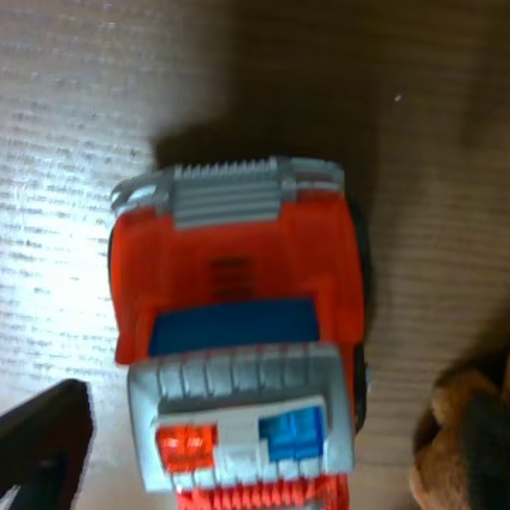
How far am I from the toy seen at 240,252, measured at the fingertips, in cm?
The toy seen at 240,252 is 4 cm away.
